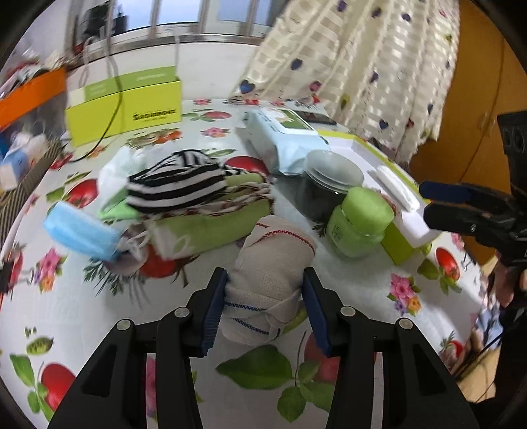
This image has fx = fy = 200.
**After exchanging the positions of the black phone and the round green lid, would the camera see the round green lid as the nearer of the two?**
no

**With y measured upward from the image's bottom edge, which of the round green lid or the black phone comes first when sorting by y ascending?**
the round green lid

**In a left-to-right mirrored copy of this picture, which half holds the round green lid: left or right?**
left

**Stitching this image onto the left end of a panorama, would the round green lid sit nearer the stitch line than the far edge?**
yes

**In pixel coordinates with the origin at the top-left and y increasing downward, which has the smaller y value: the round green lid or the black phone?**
the black phone

